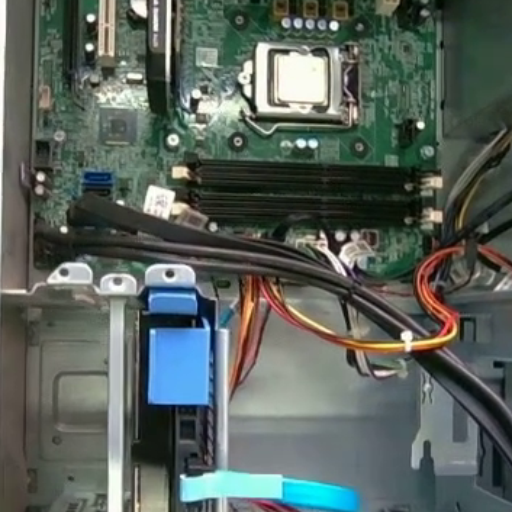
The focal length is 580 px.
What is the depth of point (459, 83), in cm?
34.8
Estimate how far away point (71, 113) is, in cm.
33.6
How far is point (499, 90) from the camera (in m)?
0.305
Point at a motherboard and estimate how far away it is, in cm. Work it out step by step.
Position in the image: (253, 97)
Edges: (34, 119), (435, 119)
Size in pixels = 435 - 34 = 401 px
Physical size ~ 24.5 cm
Distance = focal length * physical size / size in pixels = 580 * 24.5 / 401 = 35.4 cm
